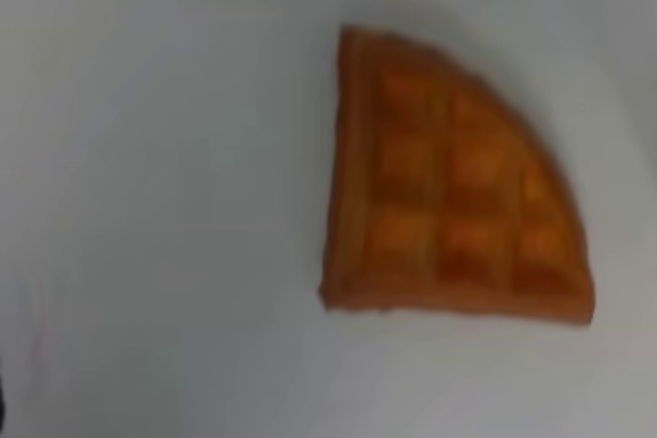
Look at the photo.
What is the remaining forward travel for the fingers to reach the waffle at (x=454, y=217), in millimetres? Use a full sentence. The waffle at (x=454, y=217) lies ahead of the gripper tips, along the gripper axis, by 141 mm.
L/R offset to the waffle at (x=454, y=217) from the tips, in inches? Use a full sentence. In the left-right direction, the waffle at (x=454, y=217) is displaced from the claw by 0.8 in to the right.
